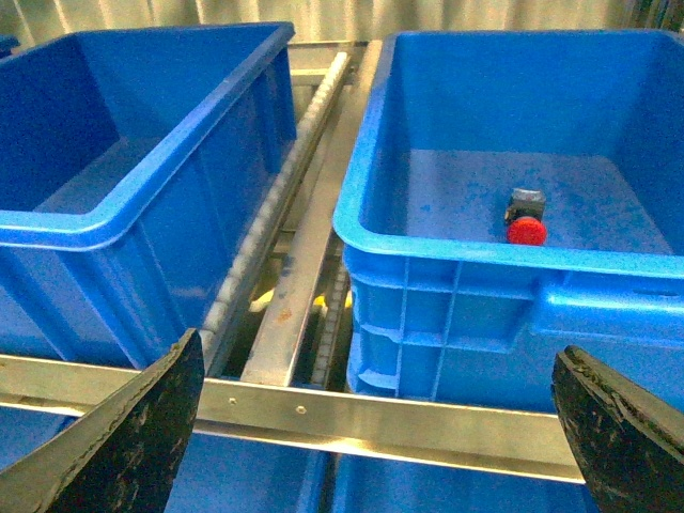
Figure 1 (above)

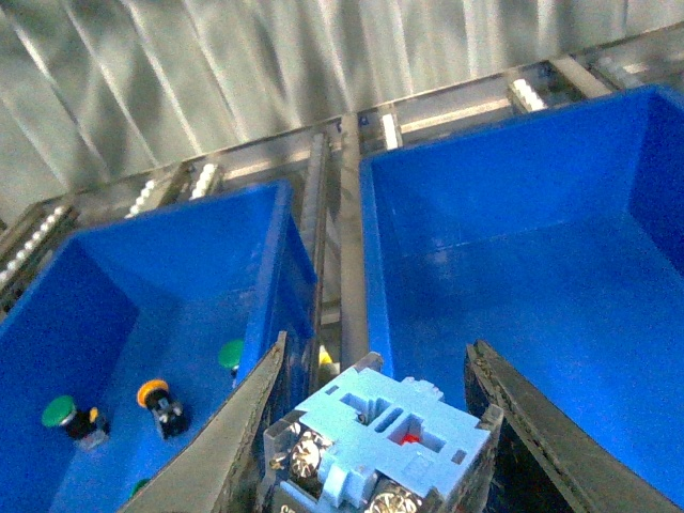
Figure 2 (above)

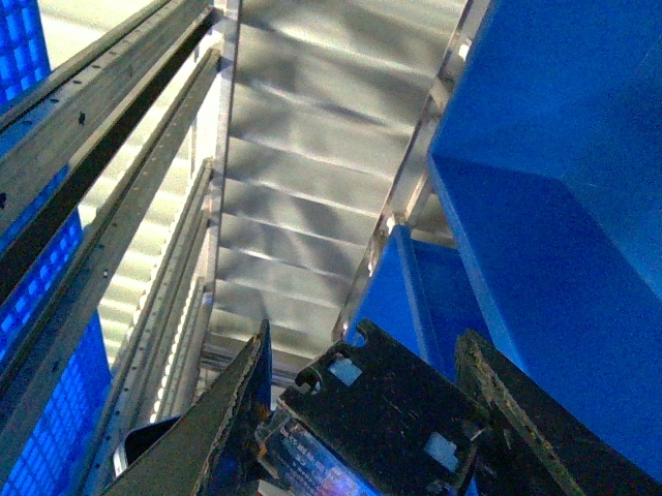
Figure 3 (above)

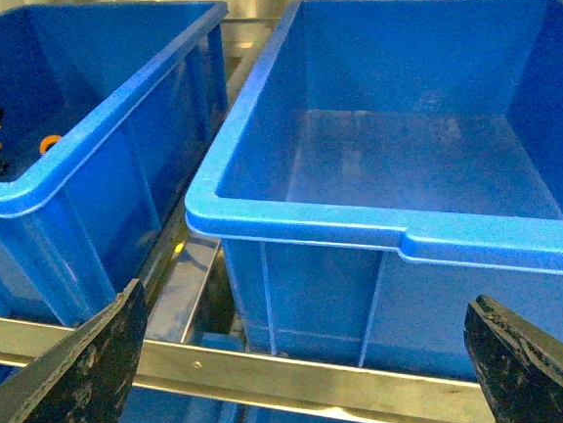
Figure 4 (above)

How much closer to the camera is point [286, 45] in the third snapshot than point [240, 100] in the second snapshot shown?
16.1 cm
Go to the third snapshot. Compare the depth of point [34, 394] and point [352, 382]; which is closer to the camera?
point [352, 382]
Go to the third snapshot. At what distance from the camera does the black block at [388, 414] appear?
about 7.5 cm
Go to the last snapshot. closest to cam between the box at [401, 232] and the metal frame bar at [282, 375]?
the box
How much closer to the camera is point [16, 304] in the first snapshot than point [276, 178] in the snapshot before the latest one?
81.1 cm
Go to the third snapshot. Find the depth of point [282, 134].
about 102.6 cm
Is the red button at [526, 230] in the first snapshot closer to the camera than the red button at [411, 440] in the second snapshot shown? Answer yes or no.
no
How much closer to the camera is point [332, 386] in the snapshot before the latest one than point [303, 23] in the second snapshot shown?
88.7 cm
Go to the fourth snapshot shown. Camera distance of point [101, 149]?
about 30.4 cm
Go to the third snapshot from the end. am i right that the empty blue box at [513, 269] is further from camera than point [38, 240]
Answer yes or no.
no
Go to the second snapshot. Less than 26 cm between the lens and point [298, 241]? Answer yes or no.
no
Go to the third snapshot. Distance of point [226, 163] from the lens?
about 107.2 cm
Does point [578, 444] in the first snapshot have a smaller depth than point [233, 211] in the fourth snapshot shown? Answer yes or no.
yes
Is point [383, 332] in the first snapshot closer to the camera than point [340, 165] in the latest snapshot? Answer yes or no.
yes
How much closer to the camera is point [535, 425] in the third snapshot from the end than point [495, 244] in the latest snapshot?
10.6 cm
